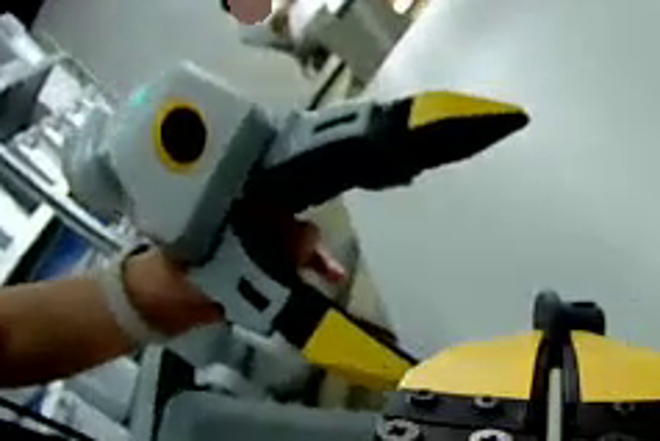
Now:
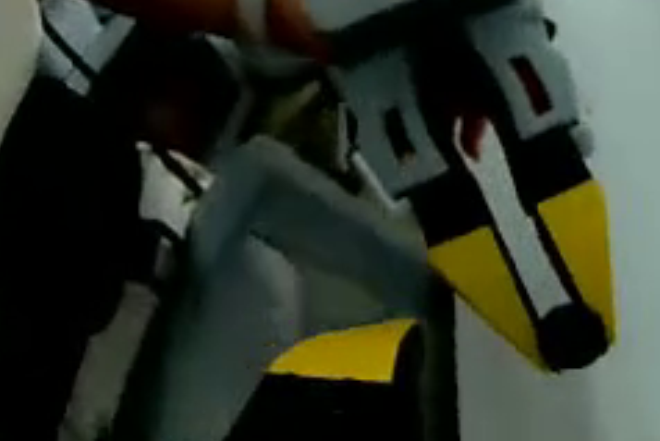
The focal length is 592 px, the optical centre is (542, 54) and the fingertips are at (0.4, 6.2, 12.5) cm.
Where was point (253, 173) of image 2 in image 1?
[189, 419]
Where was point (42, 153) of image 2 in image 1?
out of view
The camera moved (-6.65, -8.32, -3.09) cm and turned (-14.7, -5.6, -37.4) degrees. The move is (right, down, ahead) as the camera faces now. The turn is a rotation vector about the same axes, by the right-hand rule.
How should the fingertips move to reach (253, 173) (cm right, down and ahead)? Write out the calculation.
In image 1: (189, 419)
Lens distortion: noticeable, but triangulation still works here
Without the rotation = (189, 419) rotated by (14.7, 5.6, 37.4) degrees = (195, 3)
Parallax in y = 3 − 173 = -170 px
Pixels from centre = 3 − 54 = -51 px
Depth = (focal length × move down − pixels from centre × move ahead) / parallax = (592 × (-8.32) − (-51) × (-3.09)) / (-170) = (-4925.44 − 157.59) / (-170) = -5083.03 / (-170) = 29.9 cm
Right of the camera ≈ -16.2 cm
Down from the camera ≈ 6.7 cm
Offset = (right, down, depth) − fingertips = (-16.2, 6.7, 29.9) − (0.4, 6.2, 12.5) = (-16.6, 0.5, 17.4) cm
Would closing now pinch that exact spot? no
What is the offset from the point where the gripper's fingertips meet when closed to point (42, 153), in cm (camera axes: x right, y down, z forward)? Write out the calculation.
In image 1: out of view, so can't triangulate
Estimated depth ≈ 19.2 cm
Right of the camera ≈ -22.4 cm
Down from the camera ≈ 4.5 cm
Offset = (right, down, depth) − fingertips = (-22.4, 4.5, 19.2) − (0.4, 6.2, 12.5) = (-22.8, -1.7, 6.7) cm
Would closing now pinch that exact spot? no
